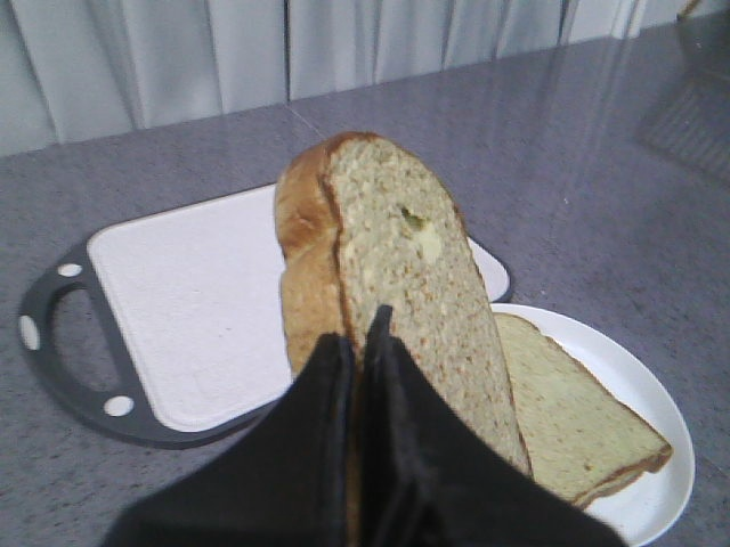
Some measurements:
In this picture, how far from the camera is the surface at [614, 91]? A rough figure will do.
Close to 84 cm.
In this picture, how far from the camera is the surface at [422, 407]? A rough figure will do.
Close to 9 cm.
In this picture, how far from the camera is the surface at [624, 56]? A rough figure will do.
Close to 97 cm.
